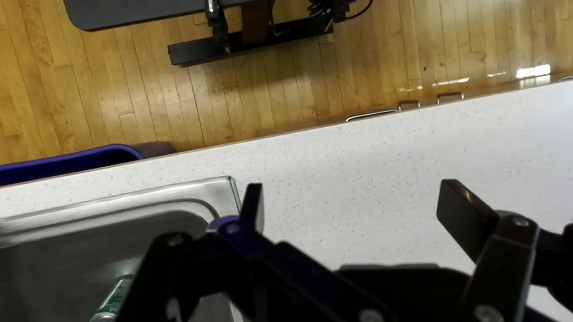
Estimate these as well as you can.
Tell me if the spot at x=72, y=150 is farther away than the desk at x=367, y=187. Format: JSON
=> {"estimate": true}
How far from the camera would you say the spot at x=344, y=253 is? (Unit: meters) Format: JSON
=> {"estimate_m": 0.507}
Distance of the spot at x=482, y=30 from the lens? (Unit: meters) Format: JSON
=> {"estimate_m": 1.365}
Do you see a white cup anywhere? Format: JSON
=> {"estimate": false}
